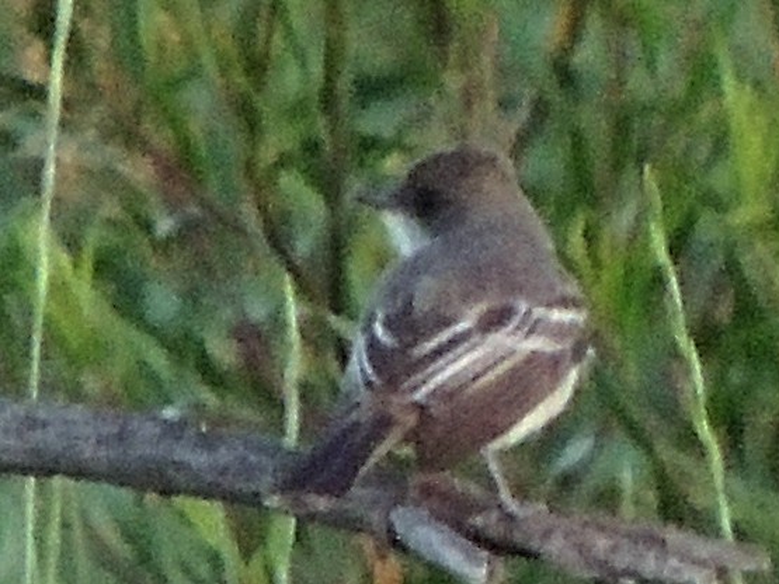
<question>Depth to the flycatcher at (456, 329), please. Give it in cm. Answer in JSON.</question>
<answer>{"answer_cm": 76.4}</answer>
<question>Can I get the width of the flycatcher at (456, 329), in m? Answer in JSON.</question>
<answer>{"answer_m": 0.053}</answer>
